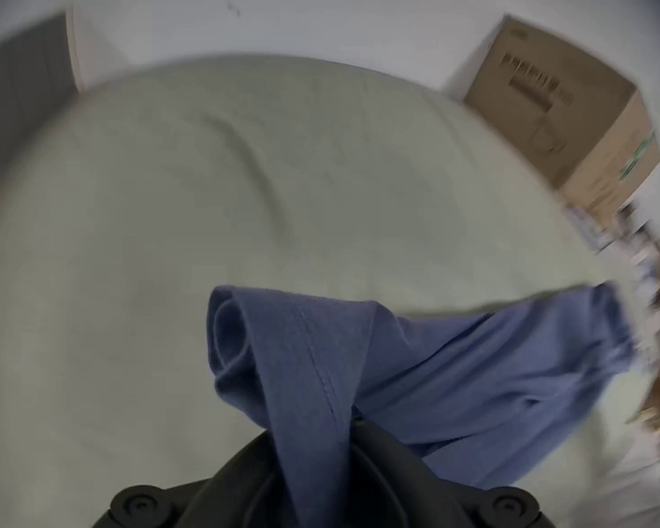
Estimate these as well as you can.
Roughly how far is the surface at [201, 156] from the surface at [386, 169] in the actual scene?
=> roughly 24.0cm
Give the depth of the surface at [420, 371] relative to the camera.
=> roughly 16.1cm
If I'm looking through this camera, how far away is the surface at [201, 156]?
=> roughly 27.5cm
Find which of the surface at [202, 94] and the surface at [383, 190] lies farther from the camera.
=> the surface at [202, 94]
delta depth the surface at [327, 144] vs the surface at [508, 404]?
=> roughly 17.6cm
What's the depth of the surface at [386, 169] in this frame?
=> roughly 33.1cm
